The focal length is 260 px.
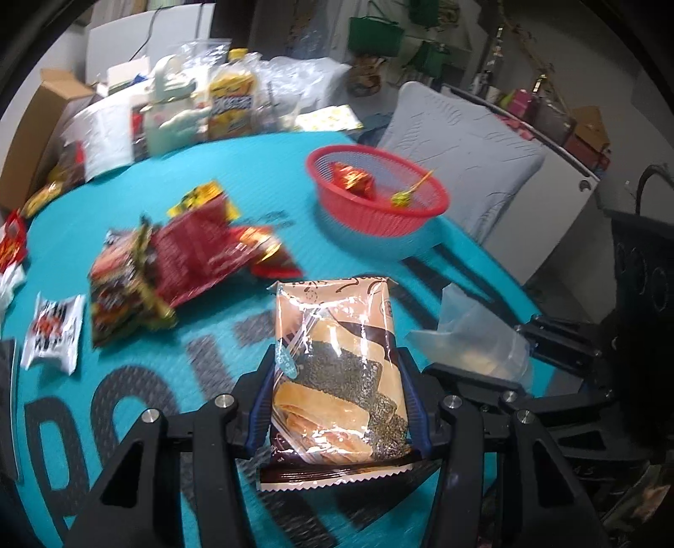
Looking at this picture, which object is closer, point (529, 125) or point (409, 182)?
point (409, 182)

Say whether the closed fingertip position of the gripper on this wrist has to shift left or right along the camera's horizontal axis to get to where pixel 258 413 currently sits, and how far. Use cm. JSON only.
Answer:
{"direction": "left", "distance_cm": 2.5}

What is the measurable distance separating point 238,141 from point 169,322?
35.2 cm

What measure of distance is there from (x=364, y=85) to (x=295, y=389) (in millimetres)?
2222

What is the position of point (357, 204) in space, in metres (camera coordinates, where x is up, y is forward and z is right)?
(0.075, 0.232, 0.020)

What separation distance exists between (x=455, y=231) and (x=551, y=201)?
53.25 inches

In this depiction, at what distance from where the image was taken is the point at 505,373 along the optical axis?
0.337 ft

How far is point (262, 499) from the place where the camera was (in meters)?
0.111

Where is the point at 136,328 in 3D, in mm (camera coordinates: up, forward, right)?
(-32, 152, -151)

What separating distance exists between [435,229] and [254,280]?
0.251 m

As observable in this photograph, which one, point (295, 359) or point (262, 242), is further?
point (262, 242)

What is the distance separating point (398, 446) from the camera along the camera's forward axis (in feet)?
0.271

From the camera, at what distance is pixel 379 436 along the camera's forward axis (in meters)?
0.085

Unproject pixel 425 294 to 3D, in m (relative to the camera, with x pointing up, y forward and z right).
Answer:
(-0.008, 0.253, 0.091)

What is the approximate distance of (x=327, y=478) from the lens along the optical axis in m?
0.075

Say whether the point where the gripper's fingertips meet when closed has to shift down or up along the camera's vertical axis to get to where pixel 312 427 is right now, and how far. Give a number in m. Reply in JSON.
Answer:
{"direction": "down", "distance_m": 0.018}

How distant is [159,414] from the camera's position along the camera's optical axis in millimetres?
63

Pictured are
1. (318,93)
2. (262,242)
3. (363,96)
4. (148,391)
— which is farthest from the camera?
(363,96)

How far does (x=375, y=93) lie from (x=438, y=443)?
2340 millimetres

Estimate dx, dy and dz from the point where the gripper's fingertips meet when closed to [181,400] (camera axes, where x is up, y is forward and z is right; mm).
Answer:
(-43, 9, -104)

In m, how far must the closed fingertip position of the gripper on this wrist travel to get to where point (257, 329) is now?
0.084

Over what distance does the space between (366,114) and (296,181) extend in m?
2.050

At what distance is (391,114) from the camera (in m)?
1.642

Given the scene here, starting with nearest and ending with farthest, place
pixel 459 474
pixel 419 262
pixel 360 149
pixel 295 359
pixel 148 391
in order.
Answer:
pixel 459 474 < pixel 295 359 < pixel 148 391 < pixel 419 262 < pixel 360 149

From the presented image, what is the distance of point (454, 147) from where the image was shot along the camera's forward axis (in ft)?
1.815

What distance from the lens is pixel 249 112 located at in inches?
14.41

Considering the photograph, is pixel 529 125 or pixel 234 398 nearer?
pixel 234 398
